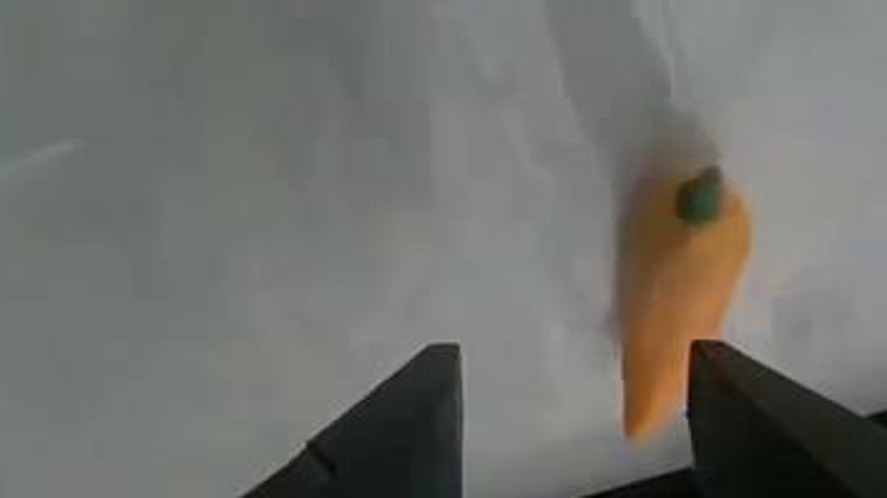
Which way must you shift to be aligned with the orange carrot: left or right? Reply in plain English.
Right, that's it.

